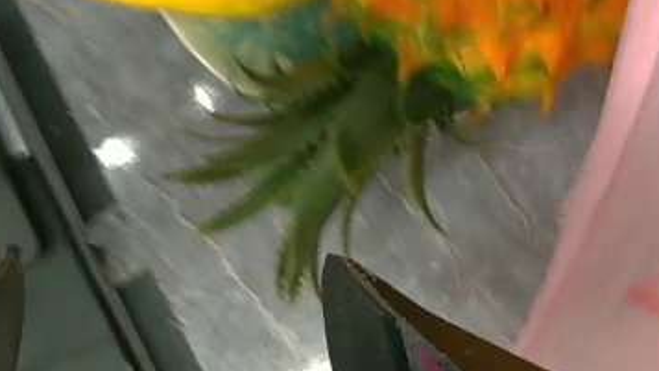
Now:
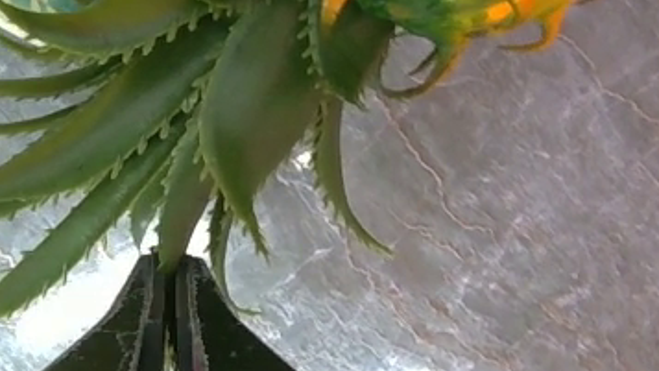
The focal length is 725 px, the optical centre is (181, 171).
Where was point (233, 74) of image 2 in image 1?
[359, 106]
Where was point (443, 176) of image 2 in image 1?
[531, 217]
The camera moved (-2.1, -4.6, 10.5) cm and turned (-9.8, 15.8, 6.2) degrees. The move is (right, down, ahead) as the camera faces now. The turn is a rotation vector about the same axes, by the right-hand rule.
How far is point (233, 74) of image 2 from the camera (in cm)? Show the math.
Same point in image 1: (359, 106)
Lens distortion: small
Corrected for the turn = (359, 106) rotated by (9.8, -15.8, -6.2) degrees = (143, -27)
Parallax in y = -27 - 74 = -101 px
Pixels from centre = -27 - 171 = -198 px
Depth = (focal length * move down - pixels from centre * move ahead) / parallax = (725 * (-4.6) - (-198) * 10.5) / (-101) = (-3335 - (-2079)) / (-101) = -1256 / (-101) = 12.4 cm
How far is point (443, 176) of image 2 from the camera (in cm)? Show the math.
Same point in image 1: (531, 217)
Lens distortion: small
Corrected for the turn = (531, 217) rotated by (9.8, -15.8, -6.2) degrees = (306, 69)
Parallax in x = 306 - 443 = -137 px
Pixels from centre = 306 - 181 = 125 px
Depth = (focal length * move right - pixels from centre * move ahead) / parallax = (725 * (-2.1) - 125 * 10.5) / (-137) = (-1522.5 - 1312.5) / (-137) = -2835 / (-137) = 20.7 cm
